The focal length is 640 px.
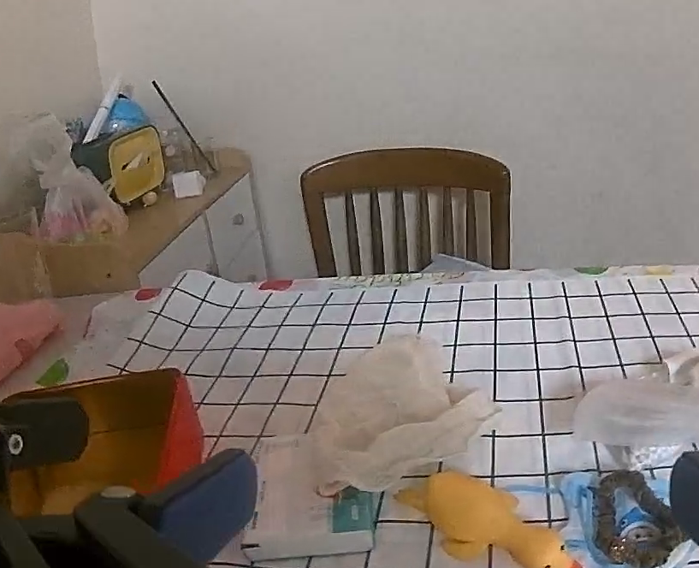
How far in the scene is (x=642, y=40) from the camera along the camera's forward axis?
1.202 m

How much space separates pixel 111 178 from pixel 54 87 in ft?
1.019

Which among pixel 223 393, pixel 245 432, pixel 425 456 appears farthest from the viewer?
pixel 223 393

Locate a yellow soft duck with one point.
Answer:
(480, 517)

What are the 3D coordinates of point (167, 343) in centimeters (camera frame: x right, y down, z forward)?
(-20.9, 6.5, 70.4)

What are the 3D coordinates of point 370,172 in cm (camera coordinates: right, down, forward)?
(4.2, -23.5, 133.9)

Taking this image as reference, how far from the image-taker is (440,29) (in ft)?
4.174

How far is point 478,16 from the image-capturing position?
124.8cm

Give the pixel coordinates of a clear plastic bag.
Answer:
(660, 414)

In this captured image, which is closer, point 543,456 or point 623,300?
point 543,456

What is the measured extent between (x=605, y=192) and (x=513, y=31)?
41.9 cm

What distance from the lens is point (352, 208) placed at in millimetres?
1403

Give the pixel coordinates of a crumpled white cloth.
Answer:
[394,418]

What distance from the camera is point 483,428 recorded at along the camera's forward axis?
17.94 inches

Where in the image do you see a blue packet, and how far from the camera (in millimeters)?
(630, 521), 359 millimeters

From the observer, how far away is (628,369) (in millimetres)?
531

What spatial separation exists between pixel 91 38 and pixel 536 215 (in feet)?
3.727

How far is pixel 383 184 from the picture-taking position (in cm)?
134.5

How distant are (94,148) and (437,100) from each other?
71.7cm

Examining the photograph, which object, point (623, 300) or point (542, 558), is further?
point (623, 300)

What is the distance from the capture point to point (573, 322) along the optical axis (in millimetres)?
620
